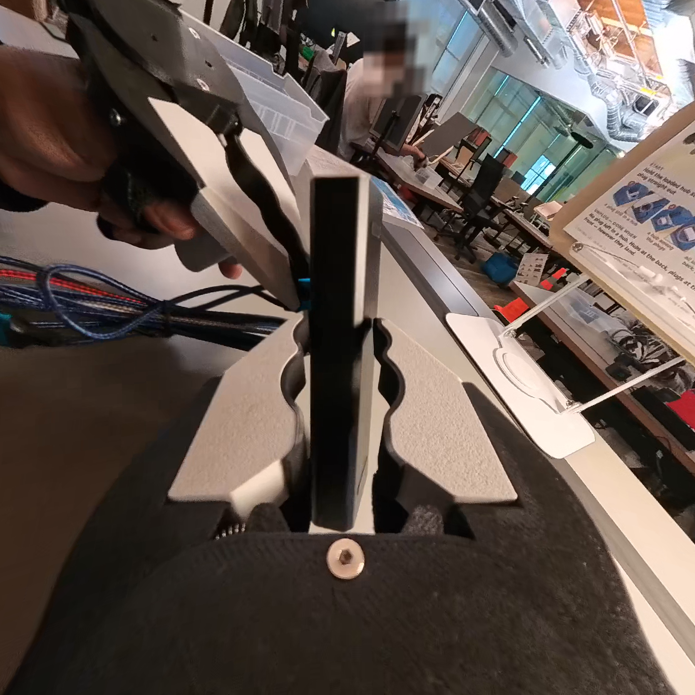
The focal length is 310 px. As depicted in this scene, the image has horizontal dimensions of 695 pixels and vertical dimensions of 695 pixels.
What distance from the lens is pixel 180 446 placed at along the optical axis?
0.073 metres

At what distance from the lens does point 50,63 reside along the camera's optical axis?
135 mm

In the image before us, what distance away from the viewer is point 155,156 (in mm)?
126

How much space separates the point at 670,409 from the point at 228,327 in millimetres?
1664

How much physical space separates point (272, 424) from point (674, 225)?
51.3 centimetres

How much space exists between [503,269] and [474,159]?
4.697ft

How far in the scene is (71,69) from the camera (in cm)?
13.7

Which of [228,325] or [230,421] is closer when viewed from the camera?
[230,421]

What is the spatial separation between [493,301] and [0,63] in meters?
3.966

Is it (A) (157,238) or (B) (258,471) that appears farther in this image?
(A) (157,238)

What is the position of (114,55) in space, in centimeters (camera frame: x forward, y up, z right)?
(12.1, 11.5, -9.2)

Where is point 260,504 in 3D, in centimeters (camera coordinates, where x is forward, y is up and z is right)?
(6.1, -3.1, -1.7)

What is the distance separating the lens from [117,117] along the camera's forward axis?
118 millimetres

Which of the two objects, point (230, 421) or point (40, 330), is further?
point (40, 330)

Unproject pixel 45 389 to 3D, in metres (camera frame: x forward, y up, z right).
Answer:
(0.156, -0.022, -0.154)

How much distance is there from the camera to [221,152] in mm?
144

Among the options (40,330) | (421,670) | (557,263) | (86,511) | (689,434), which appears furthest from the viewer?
(557,263)

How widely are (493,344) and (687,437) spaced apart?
1.276 meters

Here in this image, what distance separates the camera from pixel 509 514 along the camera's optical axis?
0.204 ft

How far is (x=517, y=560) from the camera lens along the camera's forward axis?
5.5 centimetres

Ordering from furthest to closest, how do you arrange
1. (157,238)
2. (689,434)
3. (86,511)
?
(689,434), (157,238), (86,511)

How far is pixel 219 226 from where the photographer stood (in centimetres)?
13.6

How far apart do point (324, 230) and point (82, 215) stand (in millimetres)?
240
